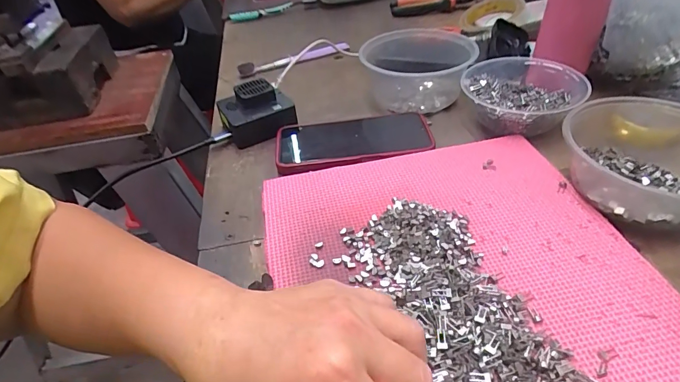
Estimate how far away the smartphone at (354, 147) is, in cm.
44.5
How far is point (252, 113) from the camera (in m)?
0.458
